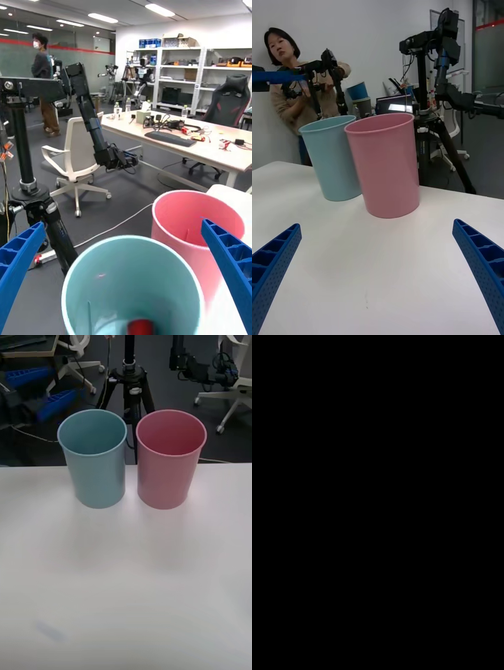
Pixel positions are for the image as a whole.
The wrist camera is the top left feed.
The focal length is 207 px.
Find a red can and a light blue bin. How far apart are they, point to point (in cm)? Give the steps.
Red can: at (141, 327), depth: about 33.0 cm
Light blue bin: at (131, 283), depth: about 33.3 cm
Offset across the image: about 7.3 cm
Depth offset = 33.3 - 33.0 = 0.3 cm
Distance = sqrt(offset across the image^2 + depth offset^2) = sqrt(7.3^2 + 0.3^2) = 7.3 cm
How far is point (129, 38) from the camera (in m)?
7.27
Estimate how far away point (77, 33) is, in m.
6.62
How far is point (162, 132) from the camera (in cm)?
193.5
